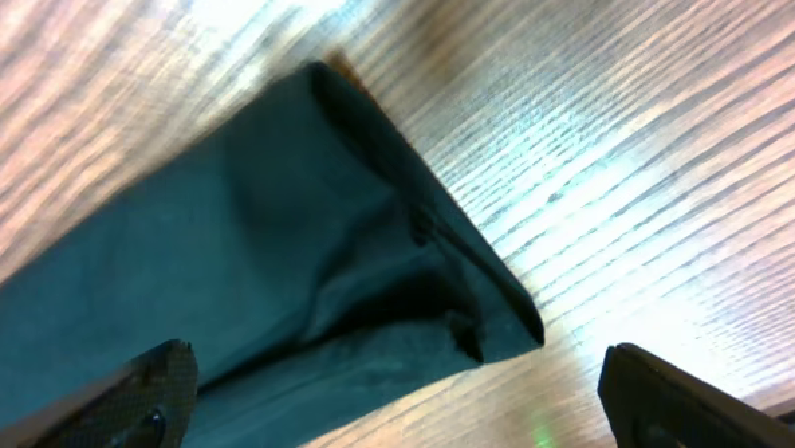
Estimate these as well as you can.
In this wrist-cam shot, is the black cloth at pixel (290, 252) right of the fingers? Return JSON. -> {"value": false}
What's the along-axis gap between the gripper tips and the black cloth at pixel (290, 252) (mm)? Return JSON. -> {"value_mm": 78}
